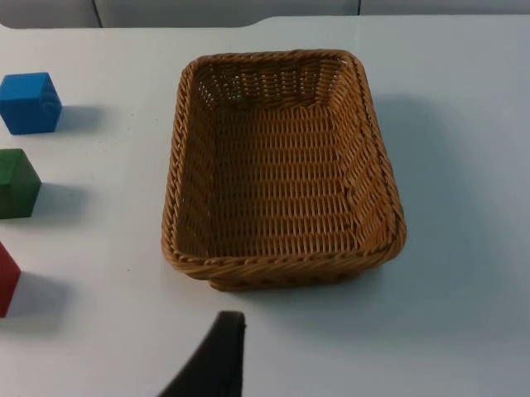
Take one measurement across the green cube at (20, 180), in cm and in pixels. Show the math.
Physical size: about 6.8 cm
Edge pixels: (20, 149), (20, 217)
Size in the image = 217 - 149 = 68 px
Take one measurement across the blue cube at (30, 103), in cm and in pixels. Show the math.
Physical size: about 6.9 cm
Edge pixels: (28, 73), (32, 133)
Size in the image = sqrt((32 - 28)^2 + (133 - 73)^2) = 60 px
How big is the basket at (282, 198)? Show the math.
Physical size: about 20.0 cm
Edge pixels: (168, 176), (389, 160)
Size in the image = sqrt((389 - 168)^2 + (176 - 160)^2) = 222 px
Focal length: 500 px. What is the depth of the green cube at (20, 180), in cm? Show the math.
Distance = focal length * physical size / size in the image = 500 * 6.8 / 68 = 50.0 cm
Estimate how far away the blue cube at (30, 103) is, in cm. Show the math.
Distance = focal length * physical size / size in the image = 500 * 6.9 / 60 = 57.5 cm
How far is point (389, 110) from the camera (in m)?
0.604
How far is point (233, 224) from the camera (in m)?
0.495
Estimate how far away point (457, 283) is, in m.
0.448
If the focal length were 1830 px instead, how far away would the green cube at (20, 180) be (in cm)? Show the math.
Distance = focal length * physical size / size in the image = 1830 * 6.8 / 68 = 183.0 cm
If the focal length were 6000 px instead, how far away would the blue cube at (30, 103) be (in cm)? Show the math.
Distance = focal length * physical size / size in the image = 6000 * 6.9 / 60 = 690.0 cm
